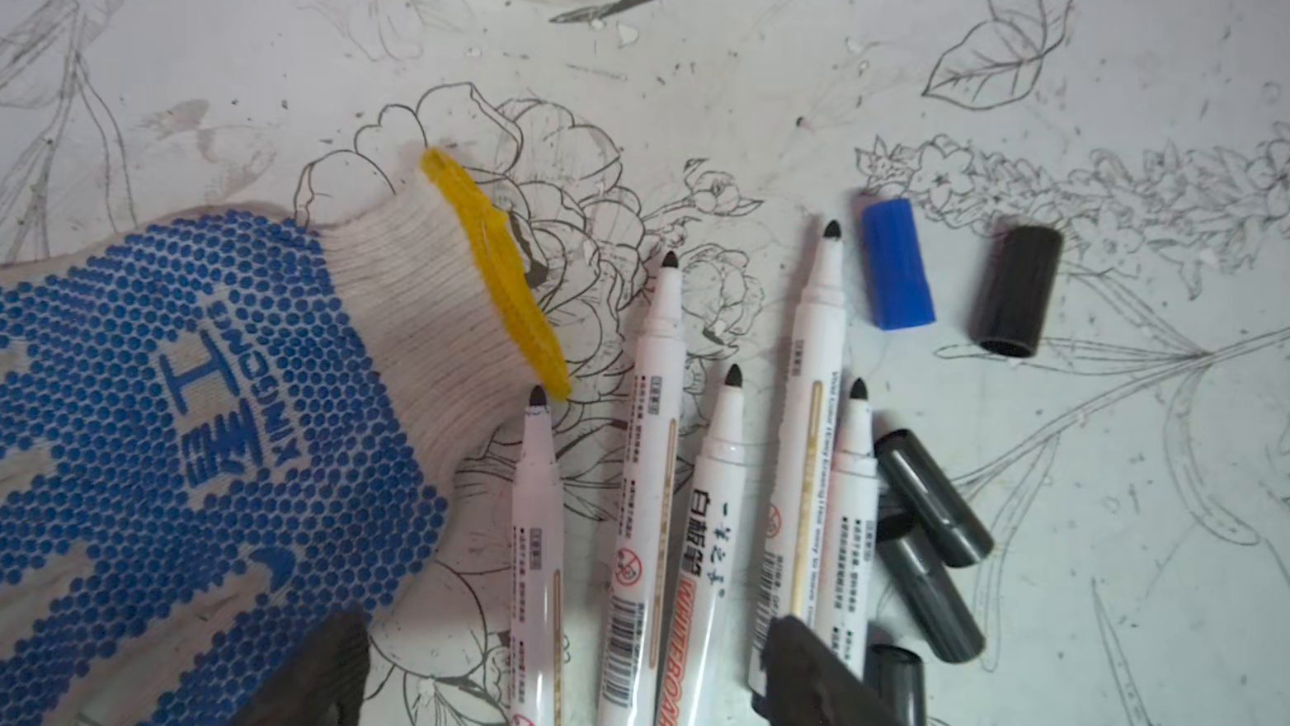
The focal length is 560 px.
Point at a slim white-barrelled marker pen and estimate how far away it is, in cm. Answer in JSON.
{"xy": [536, 483], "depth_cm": 14.5}
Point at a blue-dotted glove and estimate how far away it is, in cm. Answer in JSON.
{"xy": [162, 459], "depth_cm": 15.0}
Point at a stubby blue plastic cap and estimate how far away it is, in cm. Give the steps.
Location: (904, 308)
Edge pixels: (882, 203), (907, 327)
Size in the image = √((907 - 882)² + (327 - 203)²) = 126 px
True size ≈ 3.4 cm
Distance from the camera = focal length × true size / size in the image = 560 × 3.4 / 126 = 15.1 cm
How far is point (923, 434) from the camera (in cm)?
16.2
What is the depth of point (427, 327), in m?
0.153
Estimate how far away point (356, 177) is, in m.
0.166
